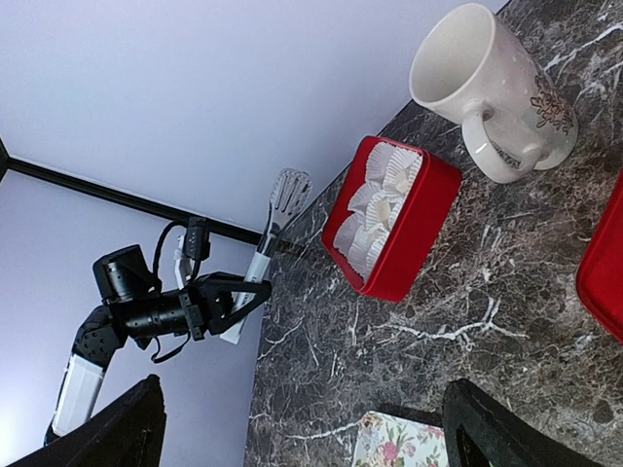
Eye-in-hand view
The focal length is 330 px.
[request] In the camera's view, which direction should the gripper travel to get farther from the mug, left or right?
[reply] left
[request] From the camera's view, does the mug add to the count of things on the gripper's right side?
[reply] yes
